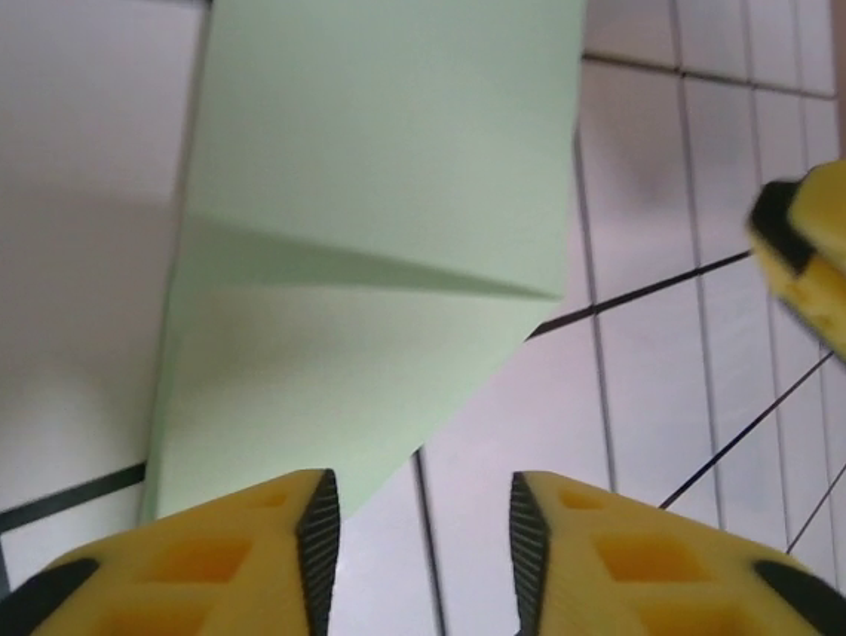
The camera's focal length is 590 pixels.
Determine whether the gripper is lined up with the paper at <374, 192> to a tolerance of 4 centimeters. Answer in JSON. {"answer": true}
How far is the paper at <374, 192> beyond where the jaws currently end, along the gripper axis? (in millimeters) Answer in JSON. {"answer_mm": 87}
